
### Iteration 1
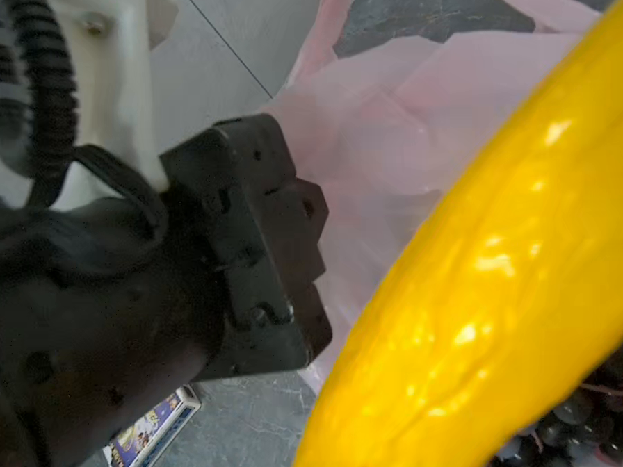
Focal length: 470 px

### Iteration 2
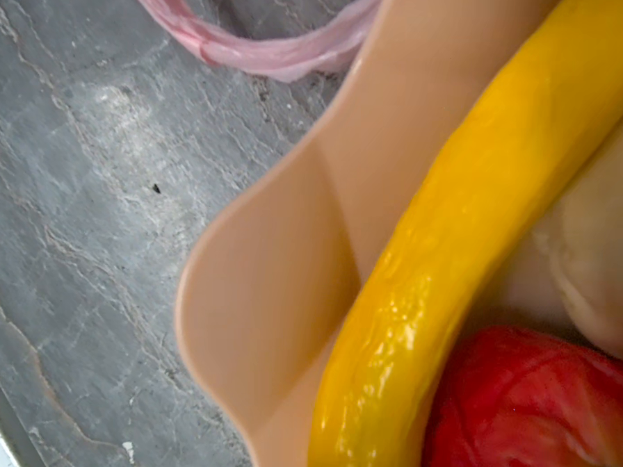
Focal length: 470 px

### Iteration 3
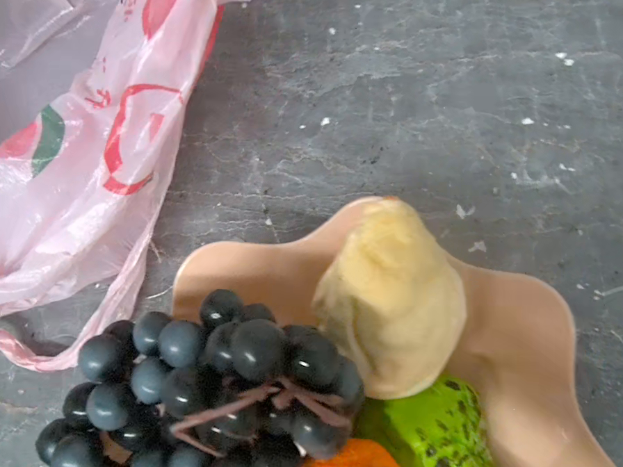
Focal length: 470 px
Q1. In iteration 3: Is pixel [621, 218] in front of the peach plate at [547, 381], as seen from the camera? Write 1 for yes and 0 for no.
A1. 0

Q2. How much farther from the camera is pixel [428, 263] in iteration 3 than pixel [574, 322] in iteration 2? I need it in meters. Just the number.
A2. 0.075

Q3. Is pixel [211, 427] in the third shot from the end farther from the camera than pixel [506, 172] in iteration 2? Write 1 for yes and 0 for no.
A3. 1

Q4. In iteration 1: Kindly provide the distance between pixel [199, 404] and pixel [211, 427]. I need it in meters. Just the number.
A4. 0.023

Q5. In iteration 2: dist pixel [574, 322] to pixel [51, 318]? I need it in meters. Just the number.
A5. 0.172

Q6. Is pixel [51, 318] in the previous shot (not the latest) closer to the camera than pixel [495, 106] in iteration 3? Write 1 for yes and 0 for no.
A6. 1

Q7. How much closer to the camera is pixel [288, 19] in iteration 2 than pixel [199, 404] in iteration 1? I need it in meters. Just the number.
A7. 0.244

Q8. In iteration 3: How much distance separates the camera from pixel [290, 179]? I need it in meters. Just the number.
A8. 0.328

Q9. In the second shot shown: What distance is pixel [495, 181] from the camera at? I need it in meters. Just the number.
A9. 0.092

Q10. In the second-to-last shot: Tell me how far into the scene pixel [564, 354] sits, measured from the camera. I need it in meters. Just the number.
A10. 0.105

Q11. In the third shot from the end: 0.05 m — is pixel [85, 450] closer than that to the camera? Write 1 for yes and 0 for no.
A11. 0

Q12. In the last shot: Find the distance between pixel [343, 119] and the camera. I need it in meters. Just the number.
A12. 0.335

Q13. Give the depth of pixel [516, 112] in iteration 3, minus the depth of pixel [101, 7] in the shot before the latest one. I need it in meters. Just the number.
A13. 0.155

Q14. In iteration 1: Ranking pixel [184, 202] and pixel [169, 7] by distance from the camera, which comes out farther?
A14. pixel [169, 7]

